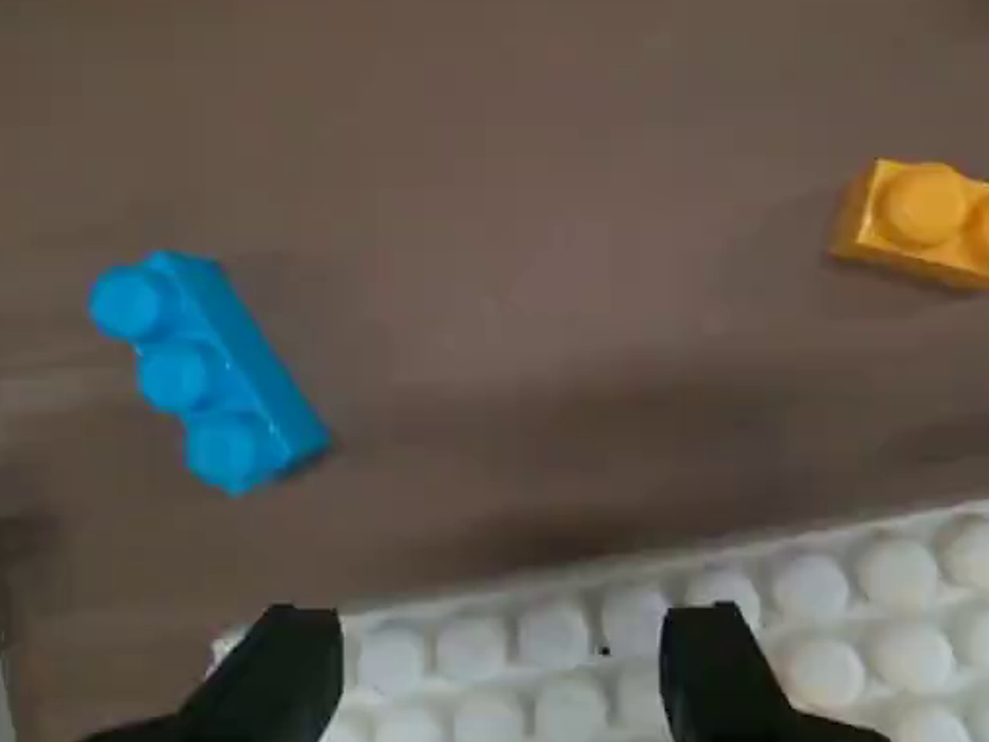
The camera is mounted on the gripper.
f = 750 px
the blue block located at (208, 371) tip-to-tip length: 0.09 meters.
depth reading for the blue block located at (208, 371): 0.27 meters.
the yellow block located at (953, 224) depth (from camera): 0.24 meters.
